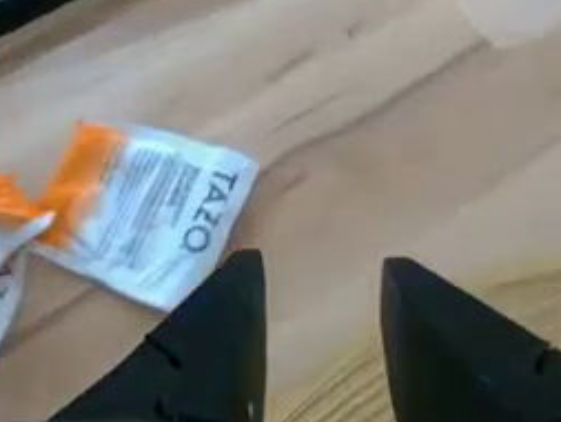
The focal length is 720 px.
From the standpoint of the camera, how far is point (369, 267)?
27.2 cm

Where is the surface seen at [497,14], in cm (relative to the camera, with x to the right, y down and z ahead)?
(9.7, -8.8, 31.8)

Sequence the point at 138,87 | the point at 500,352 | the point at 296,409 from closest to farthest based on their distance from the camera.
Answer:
1. the point at 500,352
2. the point at 296,409
3. the point at 138,87

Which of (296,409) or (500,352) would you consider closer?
(500,352)

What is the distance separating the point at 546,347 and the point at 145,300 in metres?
0.206

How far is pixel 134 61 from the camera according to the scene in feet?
1.052

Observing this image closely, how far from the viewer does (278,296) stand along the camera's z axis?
0.888 feet

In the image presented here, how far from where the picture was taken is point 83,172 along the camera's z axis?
0.285 meters

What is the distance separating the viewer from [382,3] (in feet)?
1.067

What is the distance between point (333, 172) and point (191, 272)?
7.0 cm

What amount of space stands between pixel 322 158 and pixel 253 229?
41 millimetres

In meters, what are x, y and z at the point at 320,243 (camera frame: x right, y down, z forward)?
(0.015, 0.012, 0.278)

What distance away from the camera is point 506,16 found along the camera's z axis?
1.040 ft

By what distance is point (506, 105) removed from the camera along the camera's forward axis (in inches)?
11.71

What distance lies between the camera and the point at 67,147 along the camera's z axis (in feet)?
0.996

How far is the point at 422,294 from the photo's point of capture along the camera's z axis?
9.2cm

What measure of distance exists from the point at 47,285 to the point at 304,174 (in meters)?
0.110

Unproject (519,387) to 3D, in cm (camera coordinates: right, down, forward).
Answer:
(2.2, 1.6, 6.8)

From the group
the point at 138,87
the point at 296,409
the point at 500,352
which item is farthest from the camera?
the point at 138,87

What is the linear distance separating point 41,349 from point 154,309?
0.044 meters

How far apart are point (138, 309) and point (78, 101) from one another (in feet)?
0.334

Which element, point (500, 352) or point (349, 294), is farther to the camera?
point (349, 294)

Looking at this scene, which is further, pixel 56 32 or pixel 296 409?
pixel 56 32
